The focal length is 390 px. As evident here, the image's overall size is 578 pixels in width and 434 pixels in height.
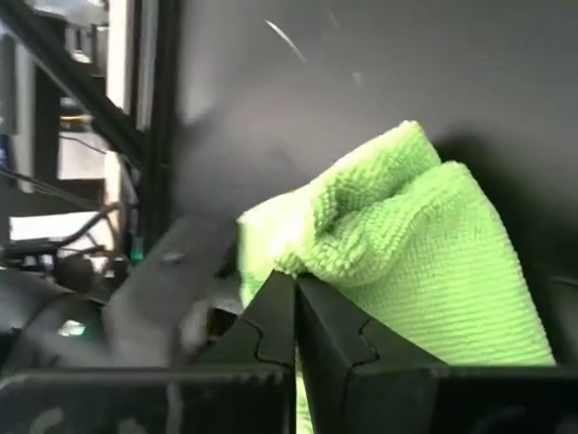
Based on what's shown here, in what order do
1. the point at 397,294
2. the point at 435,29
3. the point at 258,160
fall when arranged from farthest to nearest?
the point at 258,160 > the point at 435,29 > the point at 397,294

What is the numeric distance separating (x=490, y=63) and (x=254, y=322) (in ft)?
0.369

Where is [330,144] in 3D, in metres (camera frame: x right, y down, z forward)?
(0.019, -0.033, 0.182)

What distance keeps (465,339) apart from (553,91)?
7.5 centimetres

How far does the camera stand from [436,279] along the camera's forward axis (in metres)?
0.114

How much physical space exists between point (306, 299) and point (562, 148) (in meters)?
0.088

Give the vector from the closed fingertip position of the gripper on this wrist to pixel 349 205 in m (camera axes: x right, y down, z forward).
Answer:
(0.016, -0.023, 0.005)

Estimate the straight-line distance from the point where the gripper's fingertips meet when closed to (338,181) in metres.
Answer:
0.033

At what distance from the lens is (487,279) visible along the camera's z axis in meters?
0.116

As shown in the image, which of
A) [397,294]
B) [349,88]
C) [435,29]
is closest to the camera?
[397,294]

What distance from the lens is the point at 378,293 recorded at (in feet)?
0.361

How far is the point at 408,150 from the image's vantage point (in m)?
0.123

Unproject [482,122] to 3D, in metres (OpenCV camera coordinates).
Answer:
(0.063, -0.031, 0.132)

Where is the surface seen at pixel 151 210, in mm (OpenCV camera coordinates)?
(-123, -6, 338)

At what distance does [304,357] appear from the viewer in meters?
0.090

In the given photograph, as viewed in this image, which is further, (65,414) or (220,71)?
(220,71)

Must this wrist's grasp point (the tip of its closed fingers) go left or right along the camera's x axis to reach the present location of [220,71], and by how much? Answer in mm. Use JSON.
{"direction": "left", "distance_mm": 45}

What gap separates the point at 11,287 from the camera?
174 mm

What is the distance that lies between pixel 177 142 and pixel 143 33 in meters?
0.096

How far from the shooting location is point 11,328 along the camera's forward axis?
6.22 inches

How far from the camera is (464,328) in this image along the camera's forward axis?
4.44 inches

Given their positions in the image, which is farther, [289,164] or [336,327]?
[289,164]

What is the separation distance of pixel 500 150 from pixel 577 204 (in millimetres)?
26

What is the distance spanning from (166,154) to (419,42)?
0.746ft

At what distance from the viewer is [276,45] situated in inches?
8.02

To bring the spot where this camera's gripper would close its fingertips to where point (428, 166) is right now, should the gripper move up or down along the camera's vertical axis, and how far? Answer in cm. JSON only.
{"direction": "up", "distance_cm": 3.6}

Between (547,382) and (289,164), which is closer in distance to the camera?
(547,382)
